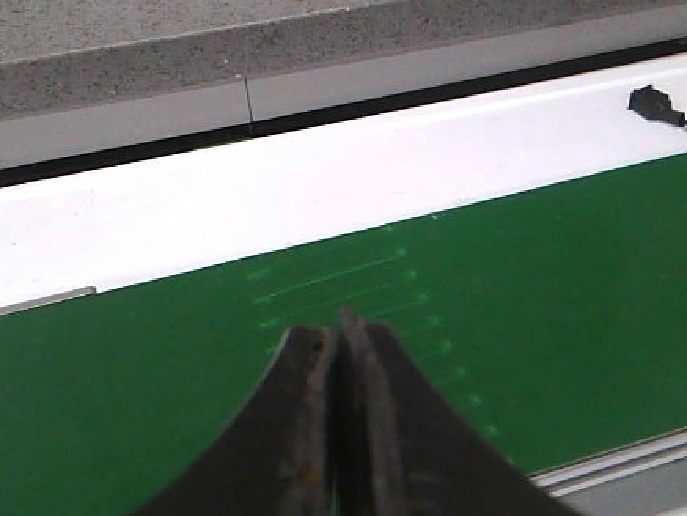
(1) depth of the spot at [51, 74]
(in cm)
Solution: 48.9 centimeters, roughly.
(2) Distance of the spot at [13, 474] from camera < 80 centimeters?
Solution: Yes
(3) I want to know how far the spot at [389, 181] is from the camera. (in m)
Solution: 0.530 meters or so.
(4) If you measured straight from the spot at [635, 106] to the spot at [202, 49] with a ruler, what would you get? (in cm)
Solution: Close to 32.0 centimeters.
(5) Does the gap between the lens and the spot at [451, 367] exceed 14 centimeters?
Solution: Yes
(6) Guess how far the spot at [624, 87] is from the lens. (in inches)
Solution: Close to 23.4 inches.
